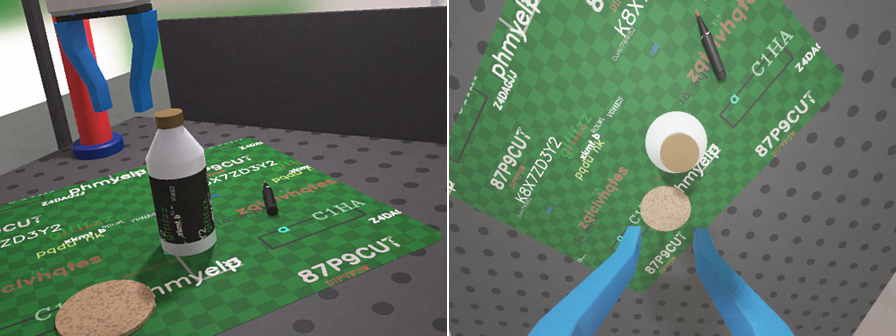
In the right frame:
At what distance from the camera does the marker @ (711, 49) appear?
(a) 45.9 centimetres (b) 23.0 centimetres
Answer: b
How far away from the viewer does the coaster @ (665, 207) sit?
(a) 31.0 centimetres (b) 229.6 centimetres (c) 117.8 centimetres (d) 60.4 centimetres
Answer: a
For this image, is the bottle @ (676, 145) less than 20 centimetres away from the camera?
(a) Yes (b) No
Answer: a
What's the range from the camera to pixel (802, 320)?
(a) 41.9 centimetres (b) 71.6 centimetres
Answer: a
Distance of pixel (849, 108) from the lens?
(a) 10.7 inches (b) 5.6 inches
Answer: a
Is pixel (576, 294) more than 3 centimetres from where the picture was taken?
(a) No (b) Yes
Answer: b
